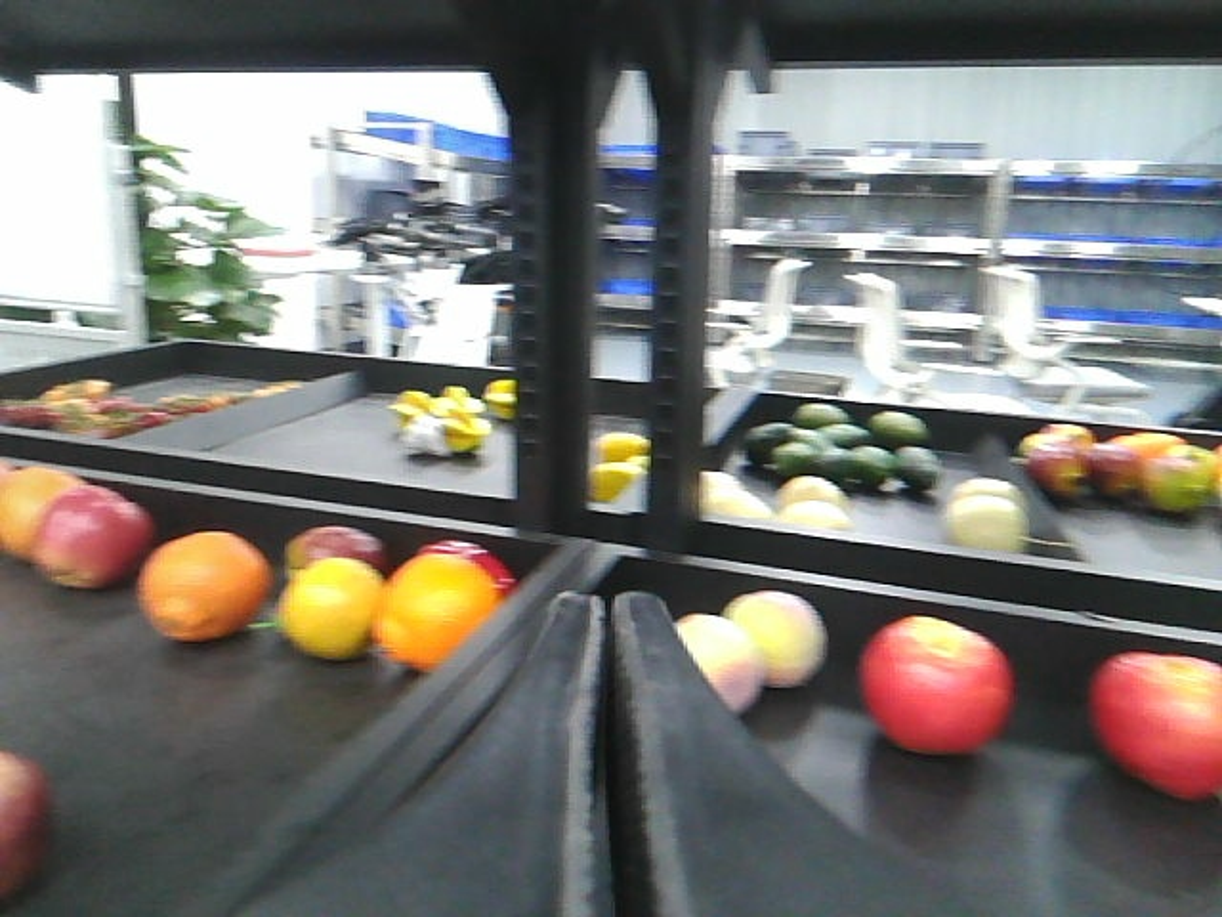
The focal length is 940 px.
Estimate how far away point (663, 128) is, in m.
0.784
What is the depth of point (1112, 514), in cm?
121.3
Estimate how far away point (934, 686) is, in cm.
64.0
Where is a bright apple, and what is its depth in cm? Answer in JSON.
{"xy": [1156, 702], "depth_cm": 62.0}
